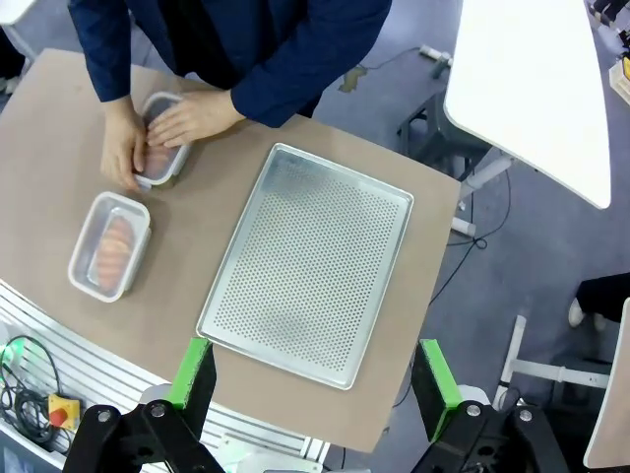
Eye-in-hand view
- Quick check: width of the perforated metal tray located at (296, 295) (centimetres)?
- Roughly 31cm
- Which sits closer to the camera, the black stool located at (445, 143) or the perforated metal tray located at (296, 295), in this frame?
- The perforated metal tray
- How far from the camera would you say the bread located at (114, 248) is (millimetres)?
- Roughly 608mm
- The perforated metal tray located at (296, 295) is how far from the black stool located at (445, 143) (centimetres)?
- Roughly 98cm
